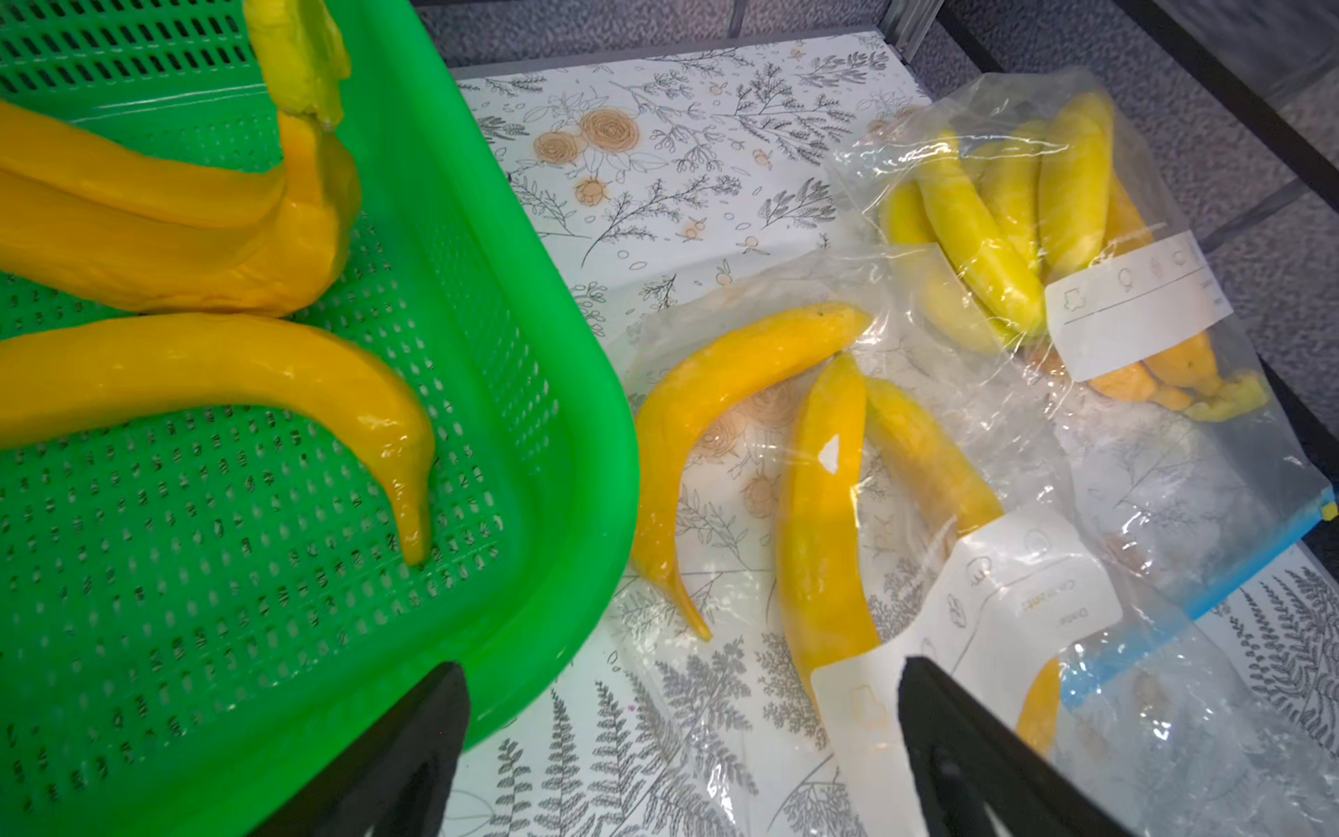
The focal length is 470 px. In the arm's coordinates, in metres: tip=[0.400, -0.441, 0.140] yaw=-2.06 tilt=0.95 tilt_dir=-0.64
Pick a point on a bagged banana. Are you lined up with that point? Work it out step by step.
Bagged banana: pixel (1015, 176)
Spot straight below the gripper: (620, 673)
Gap right in the picture ~ 0.204 m
Gap up in the picture ~ 0.234 m
Picture right, in the arm's axes = (cos(yaw), sin(yaw)) = (cos(-2.06), sin(-2.06)) = (-0.470, -0.883)
Picture up, in the arm's axes = (-sin(yaw), cos(yaw)) = (0.883, -0.470)
Move = gap right * picture right + gap up * picture up = 0.204 * (-0.470, -0.883) + 0.234 * (0.883, -0.470) = (0.111, -0.290) m
Goal = tip + move = (0.400, -0.441) + (0.111, -0.290) = (0.511, -0.731) m
Distance to move = sqrt(0.111**2 + (-0.290)**2) = 0.311 m
Lined up (within 0.02 m)? 0.311 >= 0.02, so no
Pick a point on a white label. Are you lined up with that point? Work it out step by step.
White label: pixel (1123, 309)
Spot straight below the gripper: (620, 673)
Gap right in the picture ~ 0.246 m
Gap up in the picture ~ 0.157 m
Picture right, in the arm's axes = (cos(yaw), sin(yaw)) = (cos(-2.06), sin(-2.06)) = (-0.470, -0.883)
Picture up, in the arm's axes = (-sin(yaw), cos(yaw)) = (0.883, -0.470)
Move = gap right * picture right + gap up * picture up = 0.246 * (-0.470, -0.883) + 0.157 * (0.883, -0.470) = (0.023, -0.291) m
Goal = tip + move = (0.400, -0.441) + (0.023, -0.291) = (0.423, -0.732) m
Distance to move = sqrt(0.023**2 + (-0.291)**2) = 0.292 m
Lined up (within 0.02 m)? 0.292 >= 0.02, so no
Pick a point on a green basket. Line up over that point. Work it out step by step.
Green basket: pixel (220, 620)
Spot straight below the gripper: (620, 673)
Gap right in the picture ~ -0.151 m
Gap up in the picture ~ 0.018 m
Picture right, in the arm's axes = (cos(yaw), sin(yaw)) = (cos(-2.06), sin(-2.06)) = (-0.470, -0.883)
Picture up, in the arm's axes = (-sin(yaw), cos(yaw)) = (0.883, -0.470)
Move = gap right * picture right + gap up * picture up = -0.151 * (-0.470, -0.883) + 0.018 * (0.883, -0.470) = (0.087, 0.125) m
Goal = tip + move = (0.400, -0.441) + (0.087, 0.125) = (0.487, -0.316) m
Distance to move = sqrt(0.087**2 + 0.125**2) = 0.152 m
Already lined up (within 0.02 m)? 0.152 >= 0.02, so no
